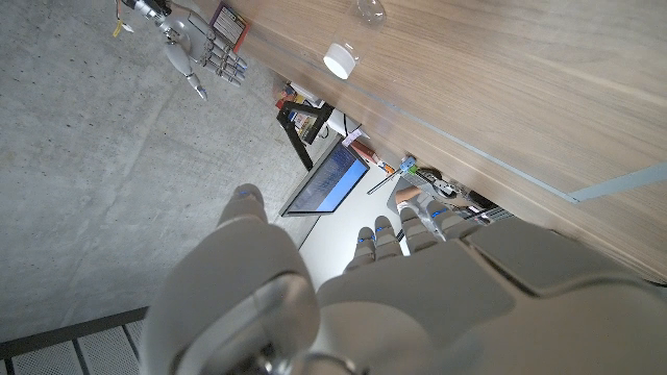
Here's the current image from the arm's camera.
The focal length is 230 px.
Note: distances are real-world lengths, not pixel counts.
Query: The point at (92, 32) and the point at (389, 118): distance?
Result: About 97.0 centimeters.
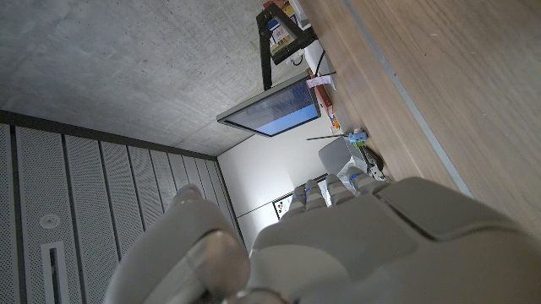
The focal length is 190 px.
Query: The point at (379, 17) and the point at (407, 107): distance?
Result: About 12.3 centimeters.
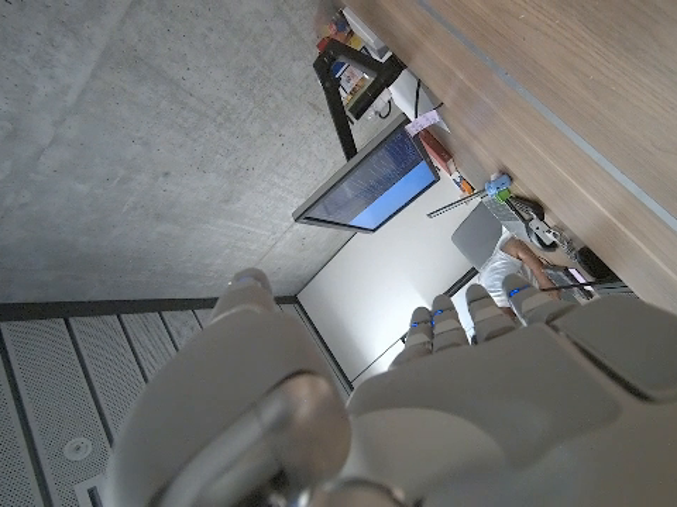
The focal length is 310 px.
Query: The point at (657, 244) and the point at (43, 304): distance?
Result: About 196.0 centimeters.
